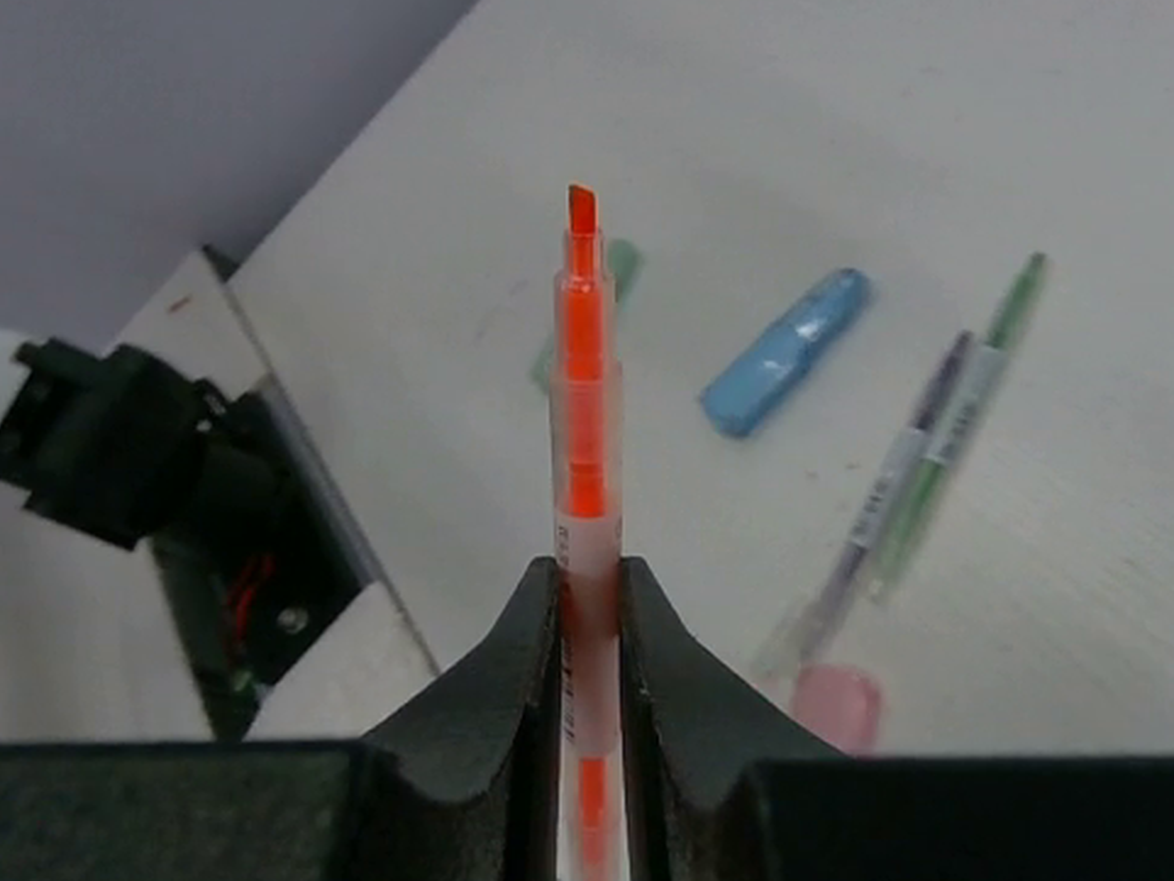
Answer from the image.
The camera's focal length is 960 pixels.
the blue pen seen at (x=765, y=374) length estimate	8.4 centimeters
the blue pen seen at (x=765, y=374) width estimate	2.4 centimeters
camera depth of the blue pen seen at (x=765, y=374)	39.1 centimeters
